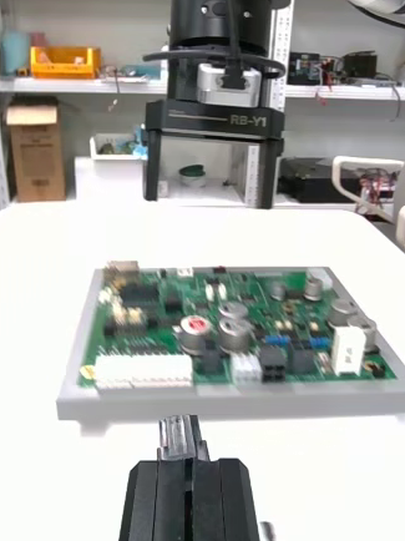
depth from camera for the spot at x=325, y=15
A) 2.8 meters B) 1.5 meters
A
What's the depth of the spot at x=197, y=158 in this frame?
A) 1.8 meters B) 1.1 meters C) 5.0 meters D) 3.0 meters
D
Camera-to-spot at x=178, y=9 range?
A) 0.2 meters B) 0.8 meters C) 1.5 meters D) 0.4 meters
D
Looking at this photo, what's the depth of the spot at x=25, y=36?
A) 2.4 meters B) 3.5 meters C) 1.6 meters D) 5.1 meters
A
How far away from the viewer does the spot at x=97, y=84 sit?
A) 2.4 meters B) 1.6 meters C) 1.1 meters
A
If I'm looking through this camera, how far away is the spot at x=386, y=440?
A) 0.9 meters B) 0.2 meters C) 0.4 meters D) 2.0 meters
C
